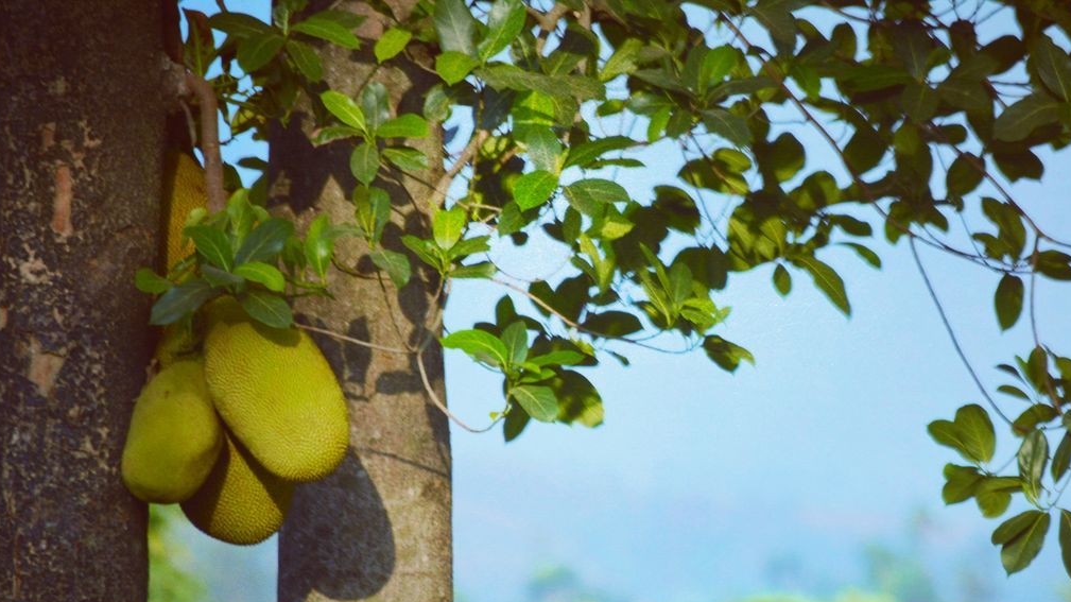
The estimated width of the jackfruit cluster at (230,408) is 35 cm.
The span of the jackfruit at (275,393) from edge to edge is 20 cm.
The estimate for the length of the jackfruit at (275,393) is 34 cm.
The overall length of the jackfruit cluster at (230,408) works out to 66 cm.
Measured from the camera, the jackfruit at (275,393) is 299 cm away.
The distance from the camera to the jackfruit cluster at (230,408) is 301 cm.
